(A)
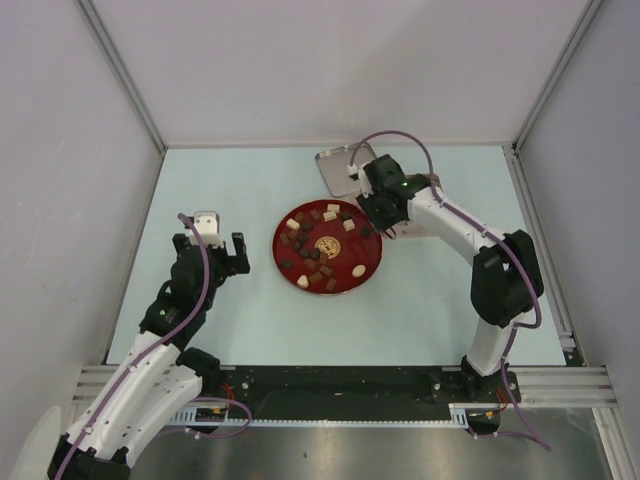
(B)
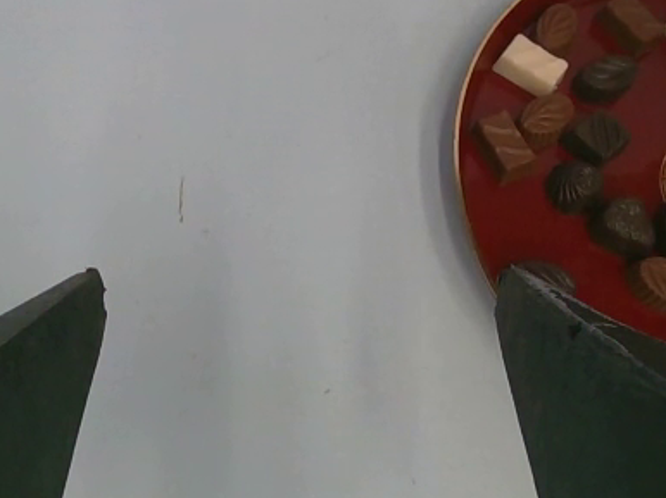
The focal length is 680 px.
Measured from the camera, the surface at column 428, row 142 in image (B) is 37.0cm away.
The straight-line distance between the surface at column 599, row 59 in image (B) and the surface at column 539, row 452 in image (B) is 31.1cm.
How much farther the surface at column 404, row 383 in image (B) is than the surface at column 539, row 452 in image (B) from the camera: 20.1cm.
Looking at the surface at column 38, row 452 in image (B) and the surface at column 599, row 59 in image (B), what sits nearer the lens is the surface at column 38, row 452 in image (B).
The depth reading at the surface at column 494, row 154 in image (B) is 35.3cm.
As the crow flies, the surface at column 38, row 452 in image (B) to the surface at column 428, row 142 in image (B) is 29.1cm.
